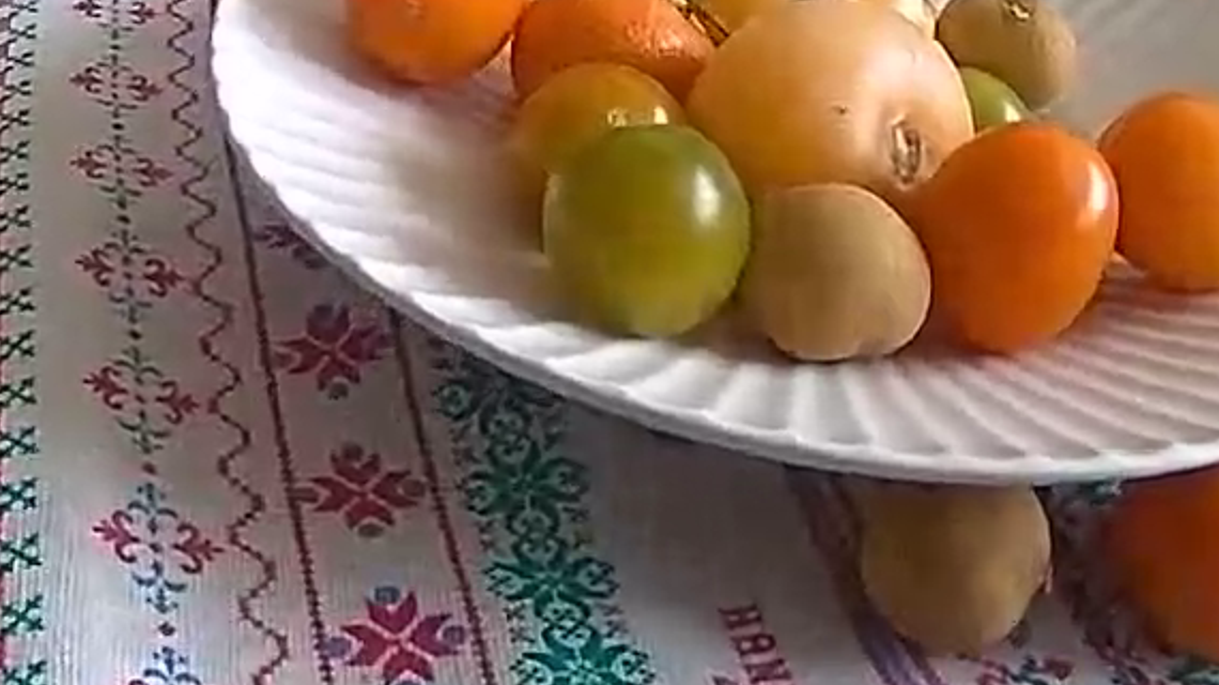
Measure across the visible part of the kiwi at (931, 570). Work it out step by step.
True span ≈ 2.7 cm
Endpoints: (856, 568), (1048, 574)
Apparent span = √((1048 - 856)² + (574 - 568)²) = 192 px
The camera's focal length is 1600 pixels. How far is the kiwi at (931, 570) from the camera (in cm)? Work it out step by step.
Depth = focal length × true span / apparent span = 1600 × 2.7 / 192 = 22.5 cm
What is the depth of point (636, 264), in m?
0.216
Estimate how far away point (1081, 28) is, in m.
0.310
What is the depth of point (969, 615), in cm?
21.3
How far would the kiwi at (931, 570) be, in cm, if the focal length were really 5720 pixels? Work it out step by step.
Depth = focal length × true span / apparent span = 5720 × 2.7 / 192 = 80.4 cm
